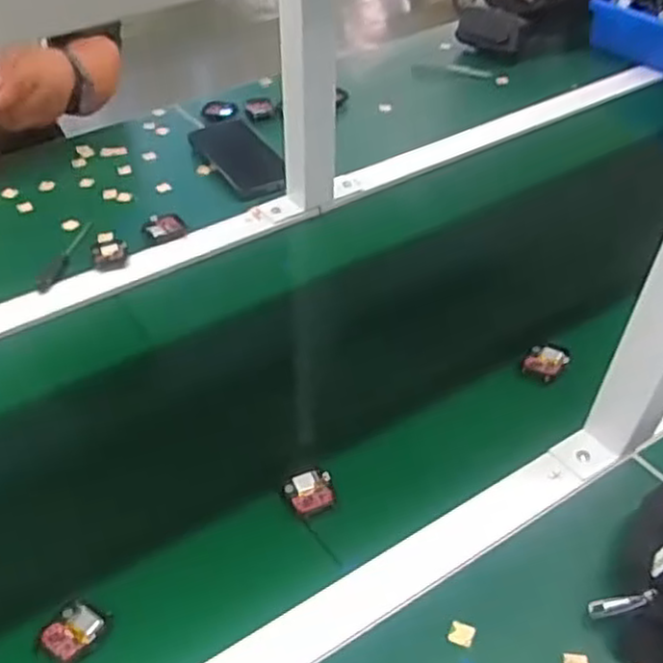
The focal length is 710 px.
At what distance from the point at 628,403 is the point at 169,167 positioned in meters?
0.63

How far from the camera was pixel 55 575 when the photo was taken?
2.213 ft

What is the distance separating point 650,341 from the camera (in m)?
0.51

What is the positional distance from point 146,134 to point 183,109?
0.251 feet

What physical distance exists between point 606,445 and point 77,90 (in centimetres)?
80.7

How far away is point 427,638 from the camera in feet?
1.45

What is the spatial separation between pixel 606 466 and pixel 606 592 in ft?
0.40

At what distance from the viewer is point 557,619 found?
0.46 metres

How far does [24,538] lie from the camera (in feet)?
2.18

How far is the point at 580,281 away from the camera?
896 millimetres

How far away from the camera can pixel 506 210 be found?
0.93m

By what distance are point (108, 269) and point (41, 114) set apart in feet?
0.90

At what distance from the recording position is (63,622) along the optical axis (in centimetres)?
44.0

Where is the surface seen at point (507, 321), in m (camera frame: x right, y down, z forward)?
(0.234, -0.003, 0.977)

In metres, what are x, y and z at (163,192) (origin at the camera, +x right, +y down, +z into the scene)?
(-0.201, -0.153, 0.895)

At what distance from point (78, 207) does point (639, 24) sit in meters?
0.87

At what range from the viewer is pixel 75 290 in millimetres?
738

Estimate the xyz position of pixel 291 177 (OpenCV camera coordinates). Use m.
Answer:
(-0.046, -0.161, 0.851)
